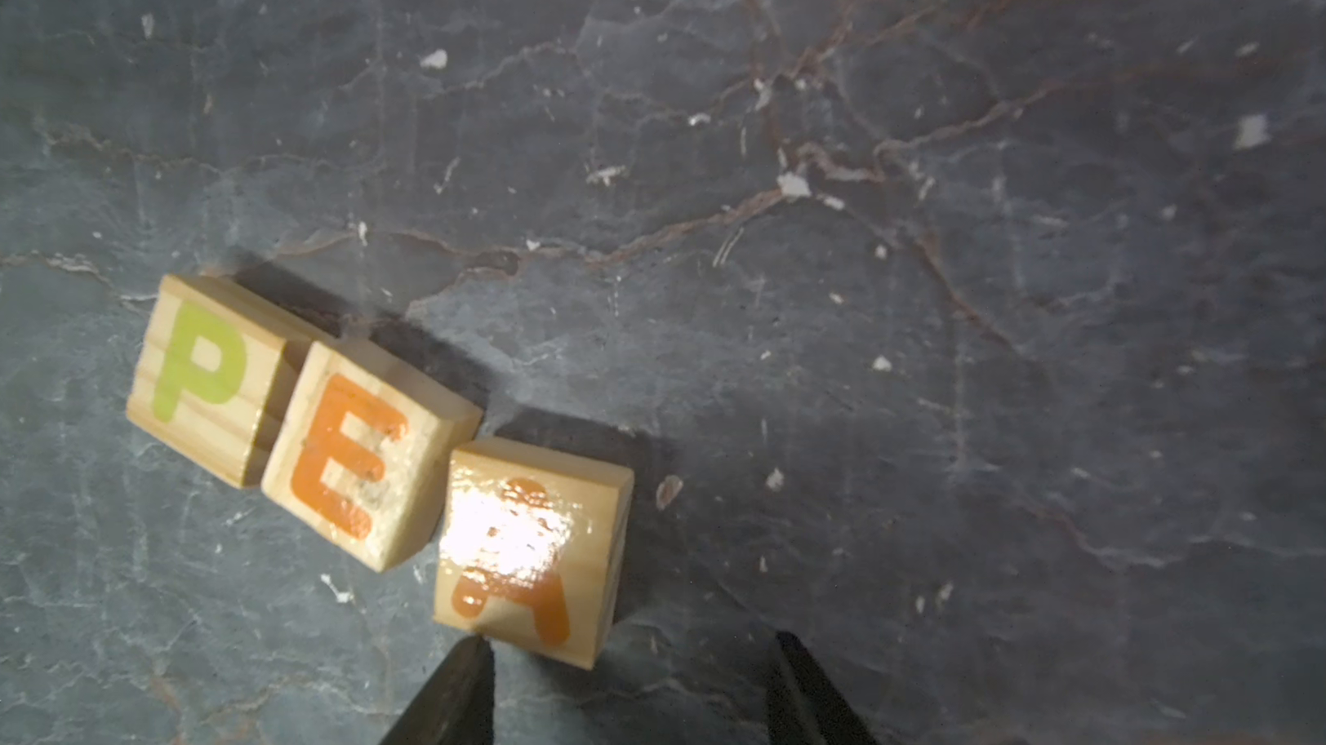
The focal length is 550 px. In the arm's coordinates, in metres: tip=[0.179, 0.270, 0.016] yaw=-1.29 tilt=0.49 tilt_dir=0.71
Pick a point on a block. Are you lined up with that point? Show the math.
Block: pixel (531, 552)
Where the gripper would land: (645, 653)
Offset right in the image ~ -0.017 m
Offset up in the image ~ 0.021 m
Image right, in the arm's axes = (cos(yaw), sin(yaw)) = (cos(-1.29), sin(-1.29)) = (0.277, -0.961)
Image up, in the arm's axes = (-sin(yaw), cos(yaw)) = (0.961, 0.277)
Move = offset right * image right + offset up * image up = -0.017 * (0.277, -0.961) + 0.021 * (0.961, 0.277) = (0.015, 0.022) m
New position = tip + move = (0.179, 0.270) + (0.015, 0.022) = (0.194, 0.292) m
Length of the move = sqrt(0.015**2 + 0.022**2) = 0.027 m
Lined up (within 0.02 m)? 0.027 >= 0.02, so no
